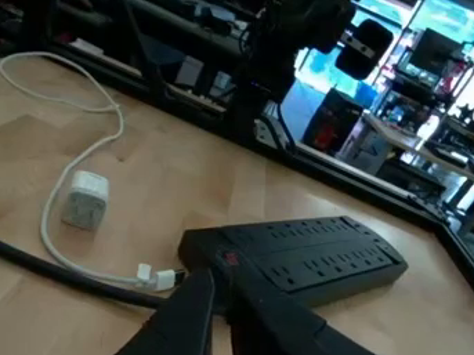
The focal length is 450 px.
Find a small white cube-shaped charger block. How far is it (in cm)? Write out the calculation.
Location: (90, 185)
Edge pixels: (79, 227), (95, 174)
Size in the image = sqrt((95 - 79)**2 + (227 - 174)**2) = 55 px
True size ~ 4.6 cm
Depth = focal length * true size / size in the image = 450 * 4.6 / 55 = 37.6 cm
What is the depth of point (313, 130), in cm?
452.0
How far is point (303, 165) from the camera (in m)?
0.700
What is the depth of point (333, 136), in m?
4.432
